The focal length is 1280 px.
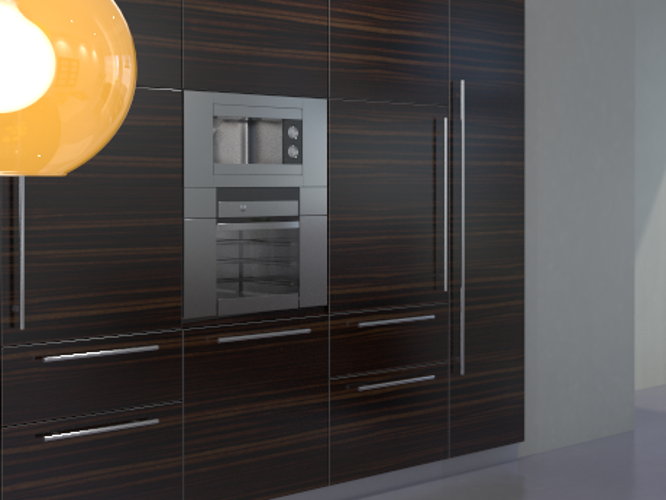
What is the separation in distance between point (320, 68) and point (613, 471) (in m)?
2.60

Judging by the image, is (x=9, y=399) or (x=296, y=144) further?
(x=296, y=144)

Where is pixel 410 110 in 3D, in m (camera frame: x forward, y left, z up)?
(6.31, -0.38, 0.69)

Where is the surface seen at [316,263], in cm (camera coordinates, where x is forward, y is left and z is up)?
(595, 7, -6)

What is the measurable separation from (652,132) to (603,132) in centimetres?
194

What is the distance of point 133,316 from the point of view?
5332mm

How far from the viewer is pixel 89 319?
520 cm

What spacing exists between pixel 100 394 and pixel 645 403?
180 inches

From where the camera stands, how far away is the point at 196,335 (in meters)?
5.54

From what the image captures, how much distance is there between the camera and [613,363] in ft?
24.8

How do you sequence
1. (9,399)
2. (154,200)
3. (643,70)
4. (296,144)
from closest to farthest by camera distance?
(9,399), (154,200), (296,144), (643,70)

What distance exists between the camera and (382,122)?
619 cm

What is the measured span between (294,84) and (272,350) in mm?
1192

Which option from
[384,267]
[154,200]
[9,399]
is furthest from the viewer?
[384,267]

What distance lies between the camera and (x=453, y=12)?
21.3 feet

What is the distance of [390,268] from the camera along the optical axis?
626 centimetres

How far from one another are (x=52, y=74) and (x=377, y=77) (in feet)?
15.1

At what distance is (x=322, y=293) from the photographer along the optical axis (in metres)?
5.98

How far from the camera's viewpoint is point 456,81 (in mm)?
6515

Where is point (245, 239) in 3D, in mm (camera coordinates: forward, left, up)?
(5682, 377, 46)

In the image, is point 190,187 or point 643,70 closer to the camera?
point 190,187

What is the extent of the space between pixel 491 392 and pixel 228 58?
236cm

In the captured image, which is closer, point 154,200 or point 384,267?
point 154,200
